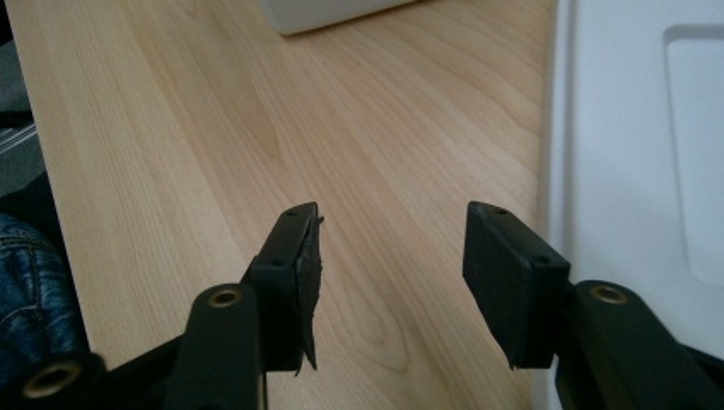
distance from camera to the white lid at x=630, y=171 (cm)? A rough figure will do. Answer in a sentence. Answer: The white lid at x=630, y=171 is at a depth of 14 cm.
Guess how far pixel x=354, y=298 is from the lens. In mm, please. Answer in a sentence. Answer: Seen from the camera, pixel x=354, y=298 lies at a depth of 158 mm.
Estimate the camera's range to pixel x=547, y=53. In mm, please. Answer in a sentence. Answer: The distance between the lens and pixel x=547, y=53 is 191 mm.
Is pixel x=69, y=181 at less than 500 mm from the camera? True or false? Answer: True
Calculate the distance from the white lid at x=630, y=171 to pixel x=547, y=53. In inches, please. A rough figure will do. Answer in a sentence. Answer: Going straight from the white lid at x=630, y=171 to pixel x=547, y=53 covers 3 in.
